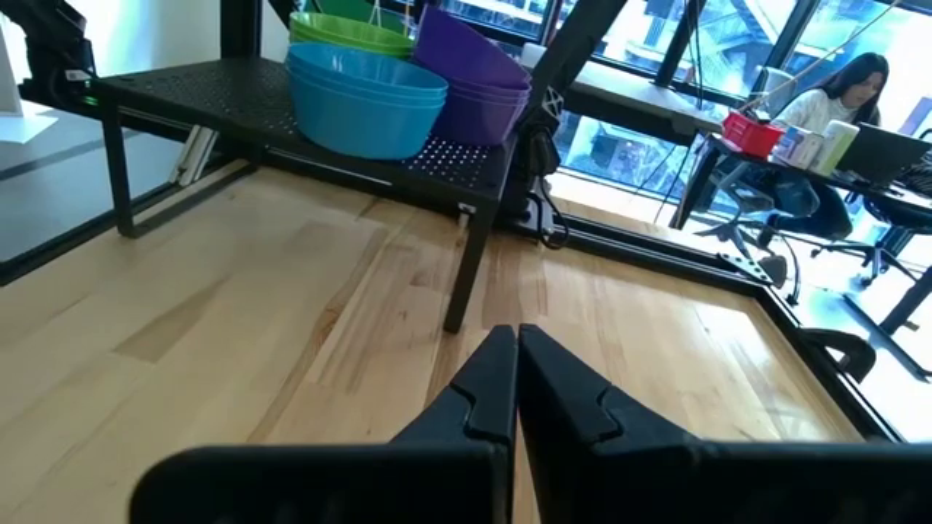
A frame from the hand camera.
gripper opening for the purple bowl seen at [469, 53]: 4.1 cm.
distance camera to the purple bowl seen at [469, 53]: 41.3 cm.
